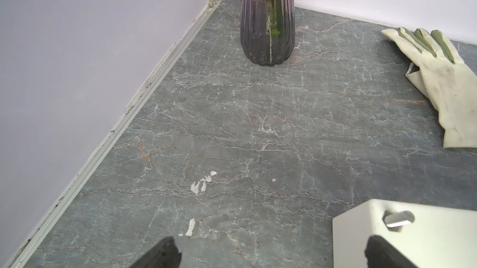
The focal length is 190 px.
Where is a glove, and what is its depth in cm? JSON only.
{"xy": [475, 121], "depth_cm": 30.5}
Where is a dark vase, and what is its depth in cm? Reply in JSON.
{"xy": [268, 30], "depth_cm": 32.9}
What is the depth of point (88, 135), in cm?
29.6
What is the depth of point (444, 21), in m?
0.41
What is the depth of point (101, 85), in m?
0.30
